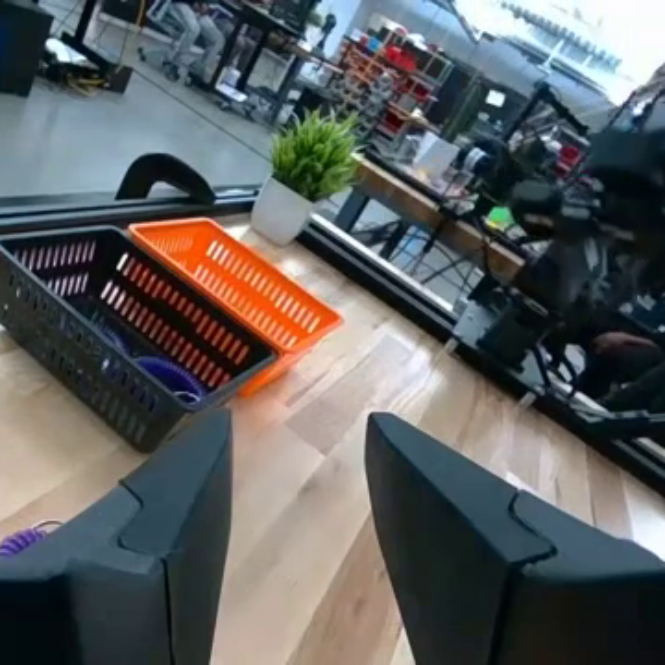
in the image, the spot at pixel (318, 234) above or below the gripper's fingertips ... Above.
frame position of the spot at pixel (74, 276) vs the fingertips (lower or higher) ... Higher.
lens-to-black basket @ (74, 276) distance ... 0.410 m.
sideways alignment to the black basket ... Left by 0.137 m.
